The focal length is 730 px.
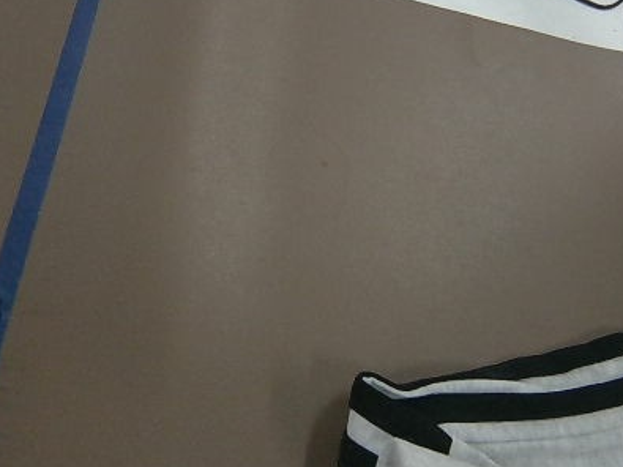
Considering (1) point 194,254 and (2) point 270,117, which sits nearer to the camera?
(1) point 194,254

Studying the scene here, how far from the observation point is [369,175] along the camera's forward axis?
0.346m

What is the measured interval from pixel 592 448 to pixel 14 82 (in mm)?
294

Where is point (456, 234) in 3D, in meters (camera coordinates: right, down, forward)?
(0.069, 0.000, 0.345)

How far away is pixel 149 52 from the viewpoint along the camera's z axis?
34.3 centimetres

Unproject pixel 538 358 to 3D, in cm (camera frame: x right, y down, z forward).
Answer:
(10.2, 5.6, 32.9)

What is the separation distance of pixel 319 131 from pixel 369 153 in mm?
27

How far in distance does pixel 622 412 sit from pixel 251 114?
0.707ft

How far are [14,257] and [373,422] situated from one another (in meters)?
0.153

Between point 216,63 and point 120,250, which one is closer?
point 120,250

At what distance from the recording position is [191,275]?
0.996ft

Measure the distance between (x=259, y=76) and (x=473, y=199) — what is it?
0.121 m

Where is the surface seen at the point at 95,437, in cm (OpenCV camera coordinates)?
(-7.7, 7.2, 27.0)

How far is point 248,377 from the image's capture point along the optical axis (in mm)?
292

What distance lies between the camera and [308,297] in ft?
1.026

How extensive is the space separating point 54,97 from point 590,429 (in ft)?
0.900

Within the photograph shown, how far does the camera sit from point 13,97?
31.6 cm

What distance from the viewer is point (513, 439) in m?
0.309

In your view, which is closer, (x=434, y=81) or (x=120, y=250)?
(x=120, y=250)

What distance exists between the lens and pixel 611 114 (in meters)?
0.403

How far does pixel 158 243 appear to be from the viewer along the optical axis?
30.6 centimetres

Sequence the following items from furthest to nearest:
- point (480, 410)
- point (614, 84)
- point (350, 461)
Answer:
point (614, 84) → point (480, 410) → point (350, 461)

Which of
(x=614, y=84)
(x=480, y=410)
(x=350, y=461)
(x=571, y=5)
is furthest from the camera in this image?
(x=571, y=5)
